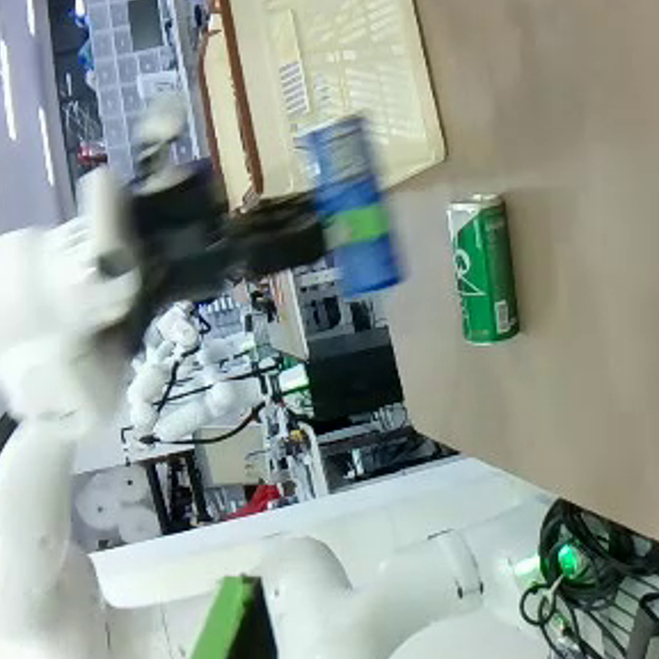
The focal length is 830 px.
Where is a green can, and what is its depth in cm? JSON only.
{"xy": [483, 268], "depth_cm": 72.3}
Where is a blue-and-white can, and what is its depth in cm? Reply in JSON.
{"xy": [353, 207], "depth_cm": 58.2}
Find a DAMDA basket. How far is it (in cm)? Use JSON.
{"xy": [323, 76], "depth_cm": 79.4}
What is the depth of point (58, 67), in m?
5.922
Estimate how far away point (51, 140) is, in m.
5.862
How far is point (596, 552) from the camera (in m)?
0.892
